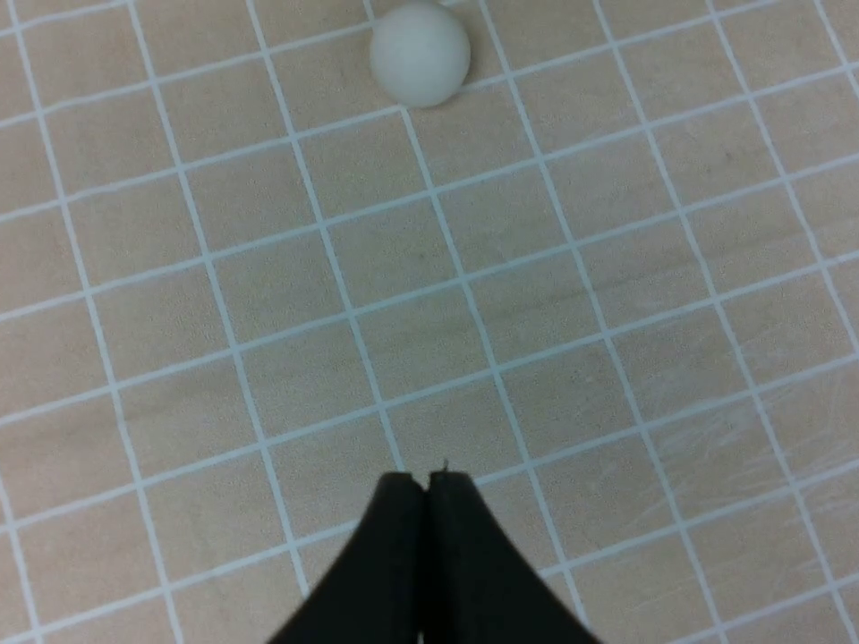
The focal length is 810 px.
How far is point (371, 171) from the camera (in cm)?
33.3
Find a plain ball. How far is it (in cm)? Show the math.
Location: (421, 46)
Edge pixels: (370, 54), (470, 54)
Apparent span = 470 - 370 = 100 px
Actual span ~ 3.9 cm
Depth = focal length * actual span / apparent span = 810 * 3.9 / 100 = 31.6 cm
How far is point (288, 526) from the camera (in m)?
0.303
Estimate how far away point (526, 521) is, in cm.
30.8
